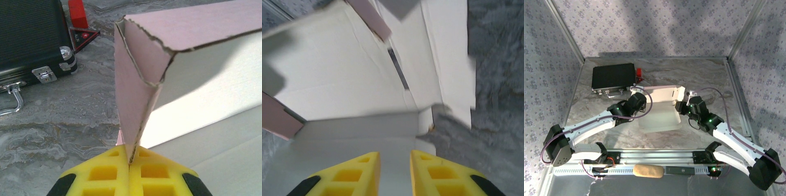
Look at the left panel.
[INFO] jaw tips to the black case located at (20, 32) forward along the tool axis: 8.4 inches
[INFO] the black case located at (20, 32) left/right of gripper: left
